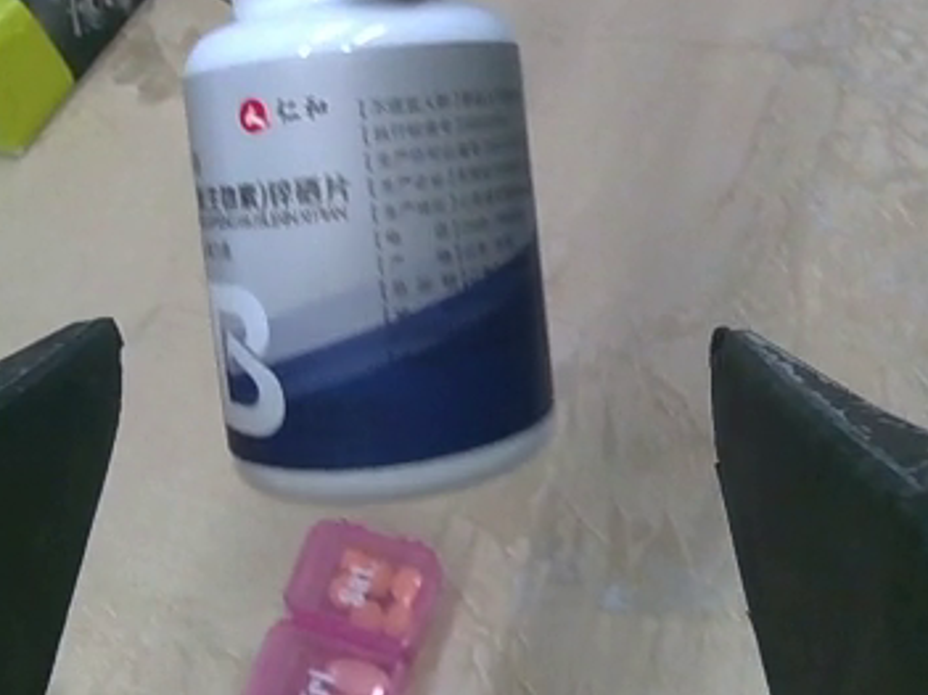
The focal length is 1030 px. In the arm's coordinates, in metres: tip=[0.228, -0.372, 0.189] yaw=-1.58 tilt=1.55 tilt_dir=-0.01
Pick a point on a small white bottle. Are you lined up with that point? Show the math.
Small white bottle: at (355, 109)
Spot straight below the gripper: (412, 365)
Gap right in the image ≈ 0.000 m
Gap up in the image ≈ 0.017 m
Image right, in the arm's axes = (cos(yaw), sin(yaw)) = (cos(-1.58), sin(-1.58)) = (-0.009, -1.000)
Image up, in the arm's axes = (-sin(yaw), cos(yaw)) = (1.000, -0.009)
Move = gap right × image right + gap up × image up = 0.000 × (-0.009, -1.000) + 0.017 × (1.000, -0.009) = (0.017, 0.000) m
Goal = tip + move = (0.228, -0.372) + (0.017, 0.000) = (0.245, -0.372) m
Distance to move = √(0.017² + 0.000²) = 0.017 m
Lined up (within 0.02 m)? 0.017 < 0.02, so yes
